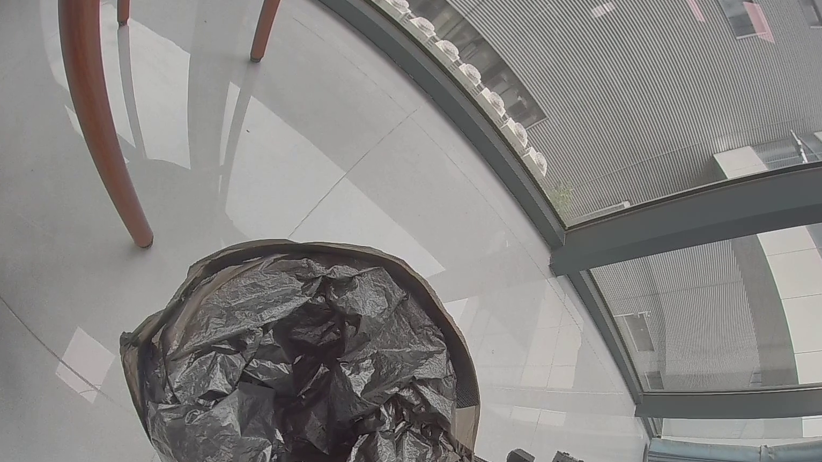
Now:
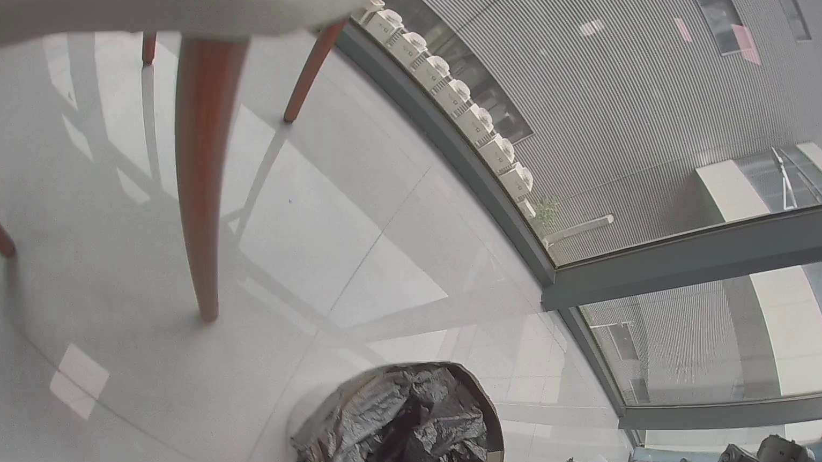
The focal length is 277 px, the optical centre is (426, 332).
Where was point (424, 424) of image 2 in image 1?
[354, 354]
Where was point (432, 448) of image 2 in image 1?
[365, 390]
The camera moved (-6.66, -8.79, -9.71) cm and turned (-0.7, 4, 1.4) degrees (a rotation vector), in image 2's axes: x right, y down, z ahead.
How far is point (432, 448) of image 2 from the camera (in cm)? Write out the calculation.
Same point in image 1: (365, 390)
Lens distortion: small
Corrected for the turn = (365, 390) rotated by (0.7, -4, -1.4) degrees = (346, 389)
Shift in x = 346 - 432 = -86 px
Pixels from centre = 346 - 426 = -80 px
Depth = (focal length · move right - pixels from centre · move ahead) / shift = (277 · (-6.66) - (-80) · (-9.71)) / (-86) = (-1844.82 - 776.8) / (-86) = -2621.62 / (-86) = 30.5 cm
